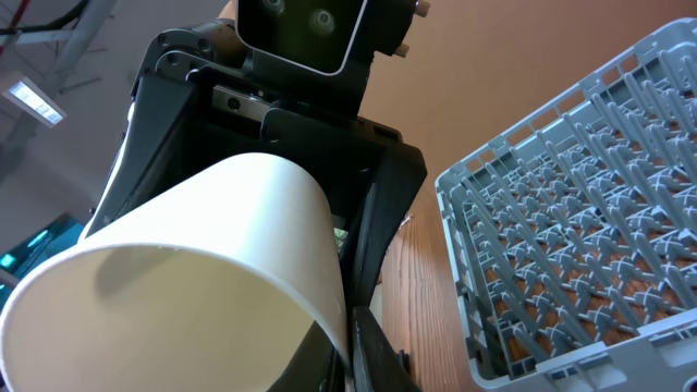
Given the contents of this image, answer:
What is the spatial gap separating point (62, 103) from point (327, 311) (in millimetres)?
5235

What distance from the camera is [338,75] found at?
146mm

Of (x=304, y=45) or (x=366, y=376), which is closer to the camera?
(x=366, y=376)

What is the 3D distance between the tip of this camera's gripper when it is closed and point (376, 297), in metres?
0.747

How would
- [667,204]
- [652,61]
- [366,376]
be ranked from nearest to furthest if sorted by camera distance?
[366,376]
[667,204]
[652,61]

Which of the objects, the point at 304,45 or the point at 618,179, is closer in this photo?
the point at 304,45

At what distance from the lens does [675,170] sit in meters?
0.484

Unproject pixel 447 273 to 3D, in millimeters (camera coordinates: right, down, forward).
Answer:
(200, 156, 696)

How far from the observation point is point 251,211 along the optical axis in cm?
7.6

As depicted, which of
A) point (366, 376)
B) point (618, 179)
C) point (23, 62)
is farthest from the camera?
point (23, 62)

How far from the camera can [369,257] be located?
118 millimetres

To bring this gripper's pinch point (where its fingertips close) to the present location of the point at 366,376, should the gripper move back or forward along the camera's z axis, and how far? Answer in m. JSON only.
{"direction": "back", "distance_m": 0.035}

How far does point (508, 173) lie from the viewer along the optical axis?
0.710m

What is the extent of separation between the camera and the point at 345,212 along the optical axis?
16.6cm

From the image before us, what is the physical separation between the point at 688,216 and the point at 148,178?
57.2cm

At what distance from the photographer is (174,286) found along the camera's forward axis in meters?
0.104

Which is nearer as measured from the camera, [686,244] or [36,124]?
[686,244]

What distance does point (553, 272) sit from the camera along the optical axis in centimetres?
50.6

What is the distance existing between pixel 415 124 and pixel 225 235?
0.793 m

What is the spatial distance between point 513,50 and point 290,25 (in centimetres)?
73.1

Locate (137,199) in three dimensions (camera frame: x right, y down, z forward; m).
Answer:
(-0.063, 0.002, 0.107)

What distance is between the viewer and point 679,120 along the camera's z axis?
0.520 m

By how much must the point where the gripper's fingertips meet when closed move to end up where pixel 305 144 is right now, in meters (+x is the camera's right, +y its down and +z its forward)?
(-0.017, -0.056, 0.054)

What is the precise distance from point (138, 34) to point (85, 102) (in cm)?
106.4

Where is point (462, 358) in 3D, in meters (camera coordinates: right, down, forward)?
(0.178, 0.251, 0.536)

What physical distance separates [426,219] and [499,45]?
0.423 meters

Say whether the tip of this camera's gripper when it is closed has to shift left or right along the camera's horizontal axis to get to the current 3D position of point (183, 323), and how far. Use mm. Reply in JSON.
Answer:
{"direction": "left", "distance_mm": 47}
